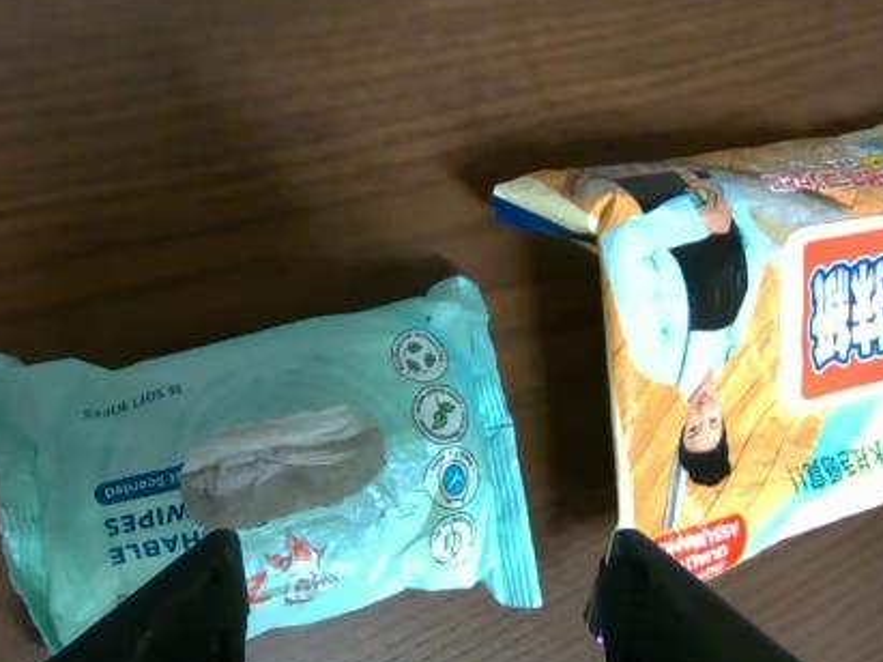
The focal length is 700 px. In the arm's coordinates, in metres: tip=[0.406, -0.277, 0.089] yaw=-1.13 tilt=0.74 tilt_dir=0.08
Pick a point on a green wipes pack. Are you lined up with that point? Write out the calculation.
Green wipes pack: pixel (314, 433)
Going straight down, the gripper lands at: (328, 537)
Error right in the picture ≈ -0.004 m
Error up in the picture ≈ 0.022 m
Picture right, in the arm's axes = (cos(yaw), sin(yaw)) = (cos(-1.13), sin(-1.13)) = (0.427, -0.904)
Picture up, in the arm's axes = (-sin(yaw), cos(yaw)) = (0.904, 0.427)
Move = error right × picture right + error up × picture up = -0.004 × (0.427, -0.904) + 0.022 × (0.904, 0.427) = (0.018, 0.013) m
Goal = tip + move = (0.406, -0.277) + (0.018, 0.013) = (0.424, -0.264) m
Distance to move = √(0.018² + 0.013²) = 0.022 m
Lined up (within 0.02 m)? 0.022 ≥ 0.02, so no
